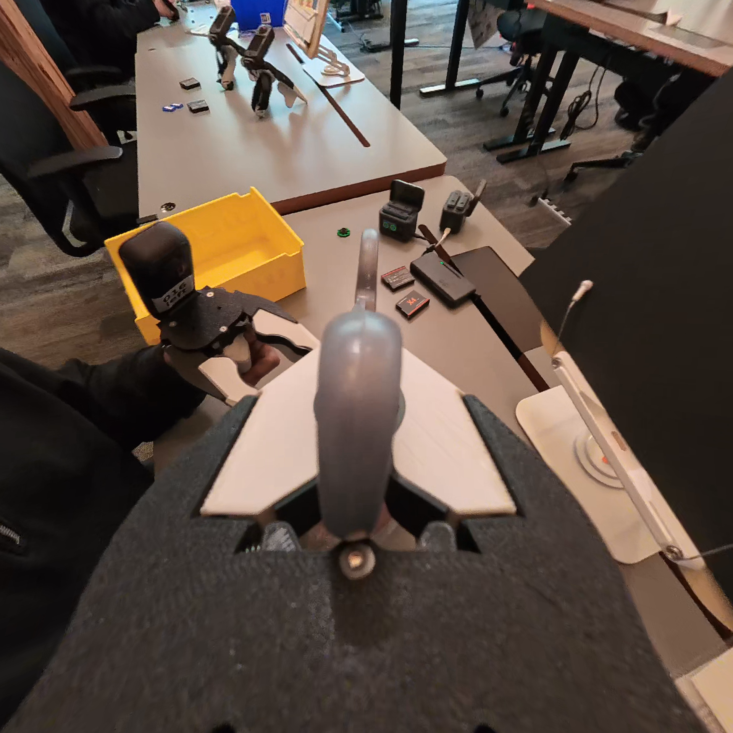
<question>Does the point at (472,518) lie beyond 13 cm of the camera? Format: JSON</question>
<answer>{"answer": false}</answer>
<question>Which lies at a shorter distance from the camera: the point at (431,391) or the point at (487,155)? Format: JSON</question>
<answer>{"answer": "point at (431,391)"}</answer>
<question>Which would the camera see as farther away: the point at (701,139) or the point at (646,614)? Format: JSON</question>
<answer>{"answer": "point at (646,614)"}</answer>
